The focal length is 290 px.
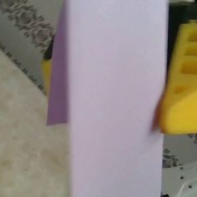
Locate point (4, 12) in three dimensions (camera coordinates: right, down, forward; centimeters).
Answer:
(-23.9, -22.0, 73.9)

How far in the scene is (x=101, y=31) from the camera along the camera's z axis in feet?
0.338

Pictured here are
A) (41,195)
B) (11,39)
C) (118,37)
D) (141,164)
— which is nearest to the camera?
(118,37)

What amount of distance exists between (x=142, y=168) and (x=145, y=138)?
1.4 centimetres

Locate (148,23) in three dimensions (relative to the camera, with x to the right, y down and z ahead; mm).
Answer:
(20, -30, 123)

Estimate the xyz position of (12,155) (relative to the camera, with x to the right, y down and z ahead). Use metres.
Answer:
(-0.146, 0.097, 0.485)

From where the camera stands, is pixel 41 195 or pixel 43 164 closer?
pixel 41 195

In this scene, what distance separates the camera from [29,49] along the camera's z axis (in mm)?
761

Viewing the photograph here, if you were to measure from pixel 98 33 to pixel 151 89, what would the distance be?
1.64 inches

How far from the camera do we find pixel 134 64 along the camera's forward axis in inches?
4.71

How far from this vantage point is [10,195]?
425mm

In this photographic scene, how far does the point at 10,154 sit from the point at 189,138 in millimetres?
475

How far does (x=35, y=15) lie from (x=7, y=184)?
449 millimetres

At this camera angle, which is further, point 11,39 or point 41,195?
point 11,39

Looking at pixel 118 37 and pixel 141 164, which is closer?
pixel 118 37

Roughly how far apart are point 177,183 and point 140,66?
37.5 cm

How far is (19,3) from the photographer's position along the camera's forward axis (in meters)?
0.727

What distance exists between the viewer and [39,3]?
0.721m

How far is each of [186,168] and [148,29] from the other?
0.388m

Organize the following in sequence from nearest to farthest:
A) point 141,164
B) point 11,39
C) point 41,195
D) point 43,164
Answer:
point 141,164 → point 41,195 → point 43,164 → point 11,39

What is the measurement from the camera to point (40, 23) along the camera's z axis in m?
0.736

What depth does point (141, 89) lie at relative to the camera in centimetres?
12.5

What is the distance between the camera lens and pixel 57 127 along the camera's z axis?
655 millimetres
